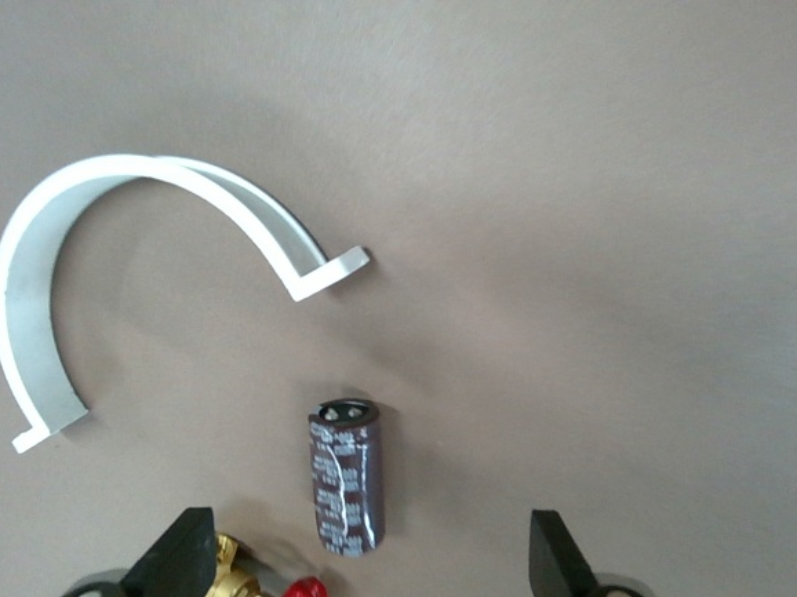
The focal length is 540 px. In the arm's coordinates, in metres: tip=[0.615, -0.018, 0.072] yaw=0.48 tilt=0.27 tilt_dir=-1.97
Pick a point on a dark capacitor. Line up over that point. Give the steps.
Dark capacitor: at (348, 477)
Where the gripper would land: (417, 435)
Gap right in the image ≈ -0.023 m
Gap up in the image ≈ -0.008 m
Image right, in the arm's axes = (cos(yaw), sin(yaw)) = (cos(0.48), sin(0.48)) = (0.887, 0.462)
Image up, in the arm's axes = (-sin(yaw), cos(yaw)) = (-0.462, 0.887)
Move = gap right · image right + gap up · image up = -0.023 · (0.887, 0.462) + (-0.008) · (-0.462, 0.887) = (-0.017, -0.018) m
Target = tip + move = (0.615, -0.018) + (-0.017, -0.018) = (0.598, -0.036) m
Length of the move = √((-0.017)² + (-0.018)²) = 0.025 m
Lined up already (within 0.02 m)? 0.025 ≥ 0.02, so no
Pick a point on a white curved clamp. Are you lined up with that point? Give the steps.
White curved clamp: at (31, 280)
Where the gripper would land: (417, 435)
Gap right in the image ≈ -0.177 m
Gap up in the image ≈ 0.069 m
Image right, in the arm's axes = (cos(yaw), sin(yaw)) = (cos(0.48), sin(0.48)) = (0.887, 0.462)
Image up, in the arm's axes = (-sin(yaw), cos(yaw)) = (-0.462, 0.887)
Move = gap right · image right + gap up · image up = -0.177 · (0.887, 0.462) + 0.069 · (-0.462, 0.887) = (-0.189, -0.021) m
Target = tip + move = (0.615, -0.018) + (-0.189, -0.021) = (0.426, -0.039) m
Length of the move = √((-0.189)² + (-0.021)²) = 0.190 m
Lined up (within 0.02 m)? 0.190 ≥ 0.02, so no
